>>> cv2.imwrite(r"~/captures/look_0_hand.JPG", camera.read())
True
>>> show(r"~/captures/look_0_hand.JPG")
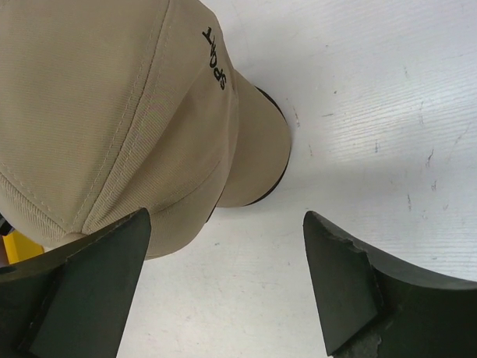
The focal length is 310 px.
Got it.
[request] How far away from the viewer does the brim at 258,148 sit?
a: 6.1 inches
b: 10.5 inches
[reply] b
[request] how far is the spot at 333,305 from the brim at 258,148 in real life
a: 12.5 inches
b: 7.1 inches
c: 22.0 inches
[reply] b
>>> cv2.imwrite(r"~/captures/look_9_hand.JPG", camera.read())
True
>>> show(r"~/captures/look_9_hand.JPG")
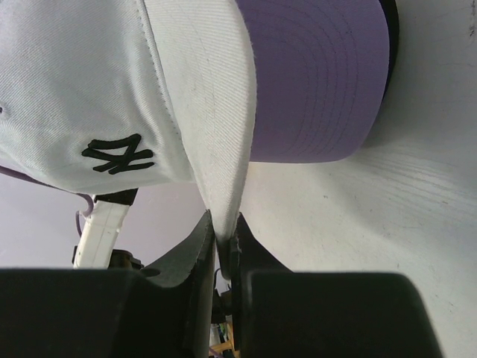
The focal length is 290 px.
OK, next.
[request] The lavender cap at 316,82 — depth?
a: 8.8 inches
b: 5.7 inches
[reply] b
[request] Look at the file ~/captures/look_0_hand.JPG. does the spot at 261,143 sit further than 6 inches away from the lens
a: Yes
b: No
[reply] a
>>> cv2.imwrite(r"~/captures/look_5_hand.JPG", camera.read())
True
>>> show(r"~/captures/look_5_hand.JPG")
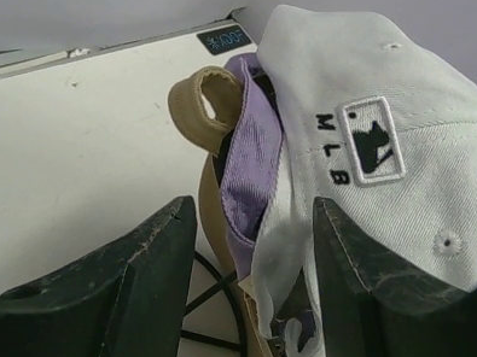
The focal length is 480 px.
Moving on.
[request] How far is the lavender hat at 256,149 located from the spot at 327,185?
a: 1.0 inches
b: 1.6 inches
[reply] a
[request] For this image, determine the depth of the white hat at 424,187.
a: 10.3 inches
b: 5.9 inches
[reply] b
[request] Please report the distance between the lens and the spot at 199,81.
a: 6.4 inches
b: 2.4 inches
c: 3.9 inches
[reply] a
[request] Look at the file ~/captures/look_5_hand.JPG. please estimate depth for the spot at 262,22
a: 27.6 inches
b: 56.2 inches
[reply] a
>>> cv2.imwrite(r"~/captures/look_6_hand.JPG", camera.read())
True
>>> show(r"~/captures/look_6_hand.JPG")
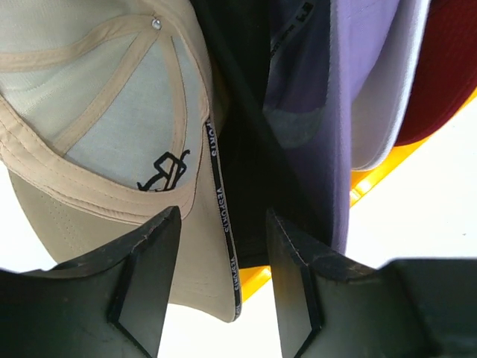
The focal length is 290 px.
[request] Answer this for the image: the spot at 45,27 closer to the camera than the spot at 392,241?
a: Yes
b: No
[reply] a
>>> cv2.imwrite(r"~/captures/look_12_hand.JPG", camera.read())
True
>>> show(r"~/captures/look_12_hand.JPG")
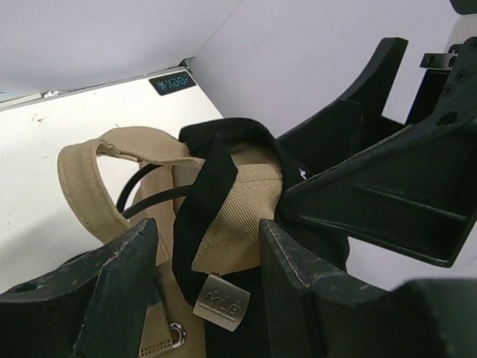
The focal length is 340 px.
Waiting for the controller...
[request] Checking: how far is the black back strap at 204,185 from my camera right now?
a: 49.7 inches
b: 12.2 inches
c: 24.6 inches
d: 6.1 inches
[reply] d
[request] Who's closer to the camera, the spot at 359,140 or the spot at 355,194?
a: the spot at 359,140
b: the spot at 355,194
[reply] b
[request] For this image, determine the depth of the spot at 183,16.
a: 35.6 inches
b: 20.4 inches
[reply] b
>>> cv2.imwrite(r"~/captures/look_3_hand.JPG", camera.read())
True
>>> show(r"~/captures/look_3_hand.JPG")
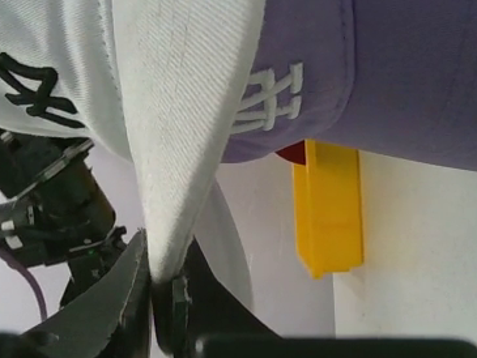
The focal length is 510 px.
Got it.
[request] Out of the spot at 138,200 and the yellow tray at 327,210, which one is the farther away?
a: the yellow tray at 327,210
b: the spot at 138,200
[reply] b
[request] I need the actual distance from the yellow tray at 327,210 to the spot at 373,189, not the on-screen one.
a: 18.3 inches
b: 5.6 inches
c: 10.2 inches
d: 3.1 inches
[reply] d
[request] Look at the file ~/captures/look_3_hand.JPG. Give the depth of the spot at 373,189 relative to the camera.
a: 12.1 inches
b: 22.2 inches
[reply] b
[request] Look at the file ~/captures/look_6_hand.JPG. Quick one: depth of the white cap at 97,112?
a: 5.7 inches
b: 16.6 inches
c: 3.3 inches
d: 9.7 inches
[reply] d
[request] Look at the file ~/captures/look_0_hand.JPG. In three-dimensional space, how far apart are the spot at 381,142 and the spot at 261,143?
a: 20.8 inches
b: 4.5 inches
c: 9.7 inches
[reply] b
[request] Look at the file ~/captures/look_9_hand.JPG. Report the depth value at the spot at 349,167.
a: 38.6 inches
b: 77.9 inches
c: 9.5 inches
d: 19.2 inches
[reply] c
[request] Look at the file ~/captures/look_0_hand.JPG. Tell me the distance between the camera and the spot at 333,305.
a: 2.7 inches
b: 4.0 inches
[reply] b
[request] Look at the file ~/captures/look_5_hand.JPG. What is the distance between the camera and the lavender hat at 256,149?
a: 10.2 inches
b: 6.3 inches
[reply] b
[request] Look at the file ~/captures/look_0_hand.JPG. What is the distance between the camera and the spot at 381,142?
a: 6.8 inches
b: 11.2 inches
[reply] b
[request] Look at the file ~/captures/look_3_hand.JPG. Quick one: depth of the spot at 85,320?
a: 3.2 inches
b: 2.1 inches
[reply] a
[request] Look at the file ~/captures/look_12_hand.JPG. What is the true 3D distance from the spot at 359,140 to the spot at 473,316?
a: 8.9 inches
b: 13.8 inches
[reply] a
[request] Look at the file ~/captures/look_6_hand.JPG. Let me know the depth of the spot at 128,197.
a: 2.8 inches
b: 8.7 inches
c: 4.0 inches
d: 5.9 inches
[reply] b
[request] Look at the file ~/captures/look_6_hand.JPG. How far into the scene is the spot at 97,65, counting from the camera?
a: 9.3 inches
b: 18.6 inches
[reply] a
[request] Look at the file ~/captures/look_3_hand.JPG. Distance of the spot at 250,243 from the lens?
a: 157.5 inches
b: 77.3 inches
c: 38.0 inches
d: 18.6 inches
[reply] c
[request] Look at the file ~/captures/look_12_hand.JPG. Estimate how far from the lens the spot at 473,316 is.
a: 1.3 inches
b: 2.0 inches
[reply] a
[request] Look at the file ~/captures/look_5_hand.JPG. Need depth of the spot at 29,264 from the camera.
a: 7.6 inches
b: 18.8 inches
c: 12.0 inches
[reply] c
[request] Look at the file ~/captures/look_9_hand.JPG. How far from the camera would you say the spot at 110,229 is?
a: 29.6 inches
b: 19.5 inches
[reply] b
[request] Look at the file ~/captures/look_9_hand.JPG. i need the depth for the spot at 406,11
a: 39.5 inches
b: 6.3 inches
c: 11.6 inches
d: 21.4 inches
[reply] b
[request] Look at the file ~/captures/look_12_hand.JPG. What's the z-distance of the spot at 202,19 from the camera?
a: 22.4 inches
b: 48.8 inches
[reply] a
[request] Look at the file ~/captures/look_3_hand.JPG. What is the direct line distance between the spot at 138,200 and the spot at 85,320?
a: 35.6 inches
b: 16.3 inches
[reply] a
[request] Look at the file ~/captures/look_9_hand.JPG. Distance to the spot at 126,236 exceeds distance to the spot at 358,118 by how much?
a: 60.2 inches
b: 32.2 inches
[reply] b
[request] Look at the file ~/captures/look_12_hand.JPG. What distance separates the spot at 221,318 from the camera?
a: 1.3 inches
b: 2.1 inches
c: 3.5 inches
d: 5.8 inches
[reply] d
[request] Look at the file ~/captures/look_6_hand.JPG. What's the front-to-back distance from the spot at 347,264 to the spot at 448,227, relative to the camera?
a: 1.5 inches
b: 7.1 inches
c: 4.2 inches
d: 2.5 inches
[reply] b
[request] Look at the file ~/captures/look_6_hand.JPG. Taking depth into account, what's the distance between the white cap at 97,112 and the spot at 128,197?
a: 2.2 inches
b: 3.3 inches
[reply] b
